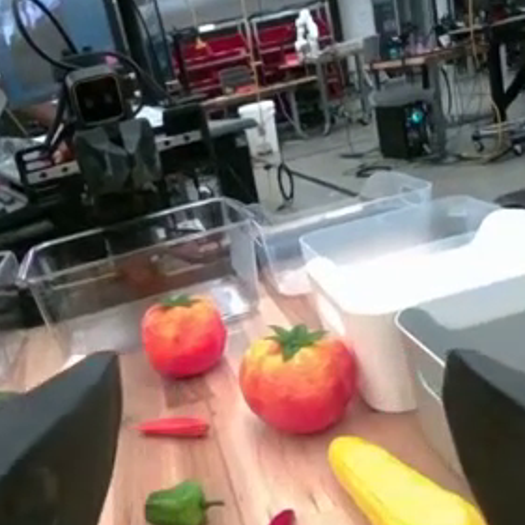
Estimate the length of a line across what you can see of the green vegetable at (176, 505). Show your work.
True size ≈ 4.4 cm
Endpoints: (146, 505), (221, 505)
Size in the image = 221 − 146 = 75 px
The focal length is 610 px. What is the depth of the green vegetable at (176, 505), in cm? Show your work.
Distance from the camera = focal length × true size ÷ size in the image = 610 × 4.4 ÷ 75 = 35.8 cm
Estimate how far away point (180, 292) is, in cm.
60.6
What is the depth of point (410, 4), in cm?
490.2
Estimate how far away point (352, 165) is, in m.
4.300
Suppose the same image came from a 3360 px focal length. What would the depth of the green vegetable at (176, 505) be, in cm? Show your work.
Distance from the camera = focal length × true size ÷ size in the image = 3360 × 4.4 ÷ 75 = 197.1 cm
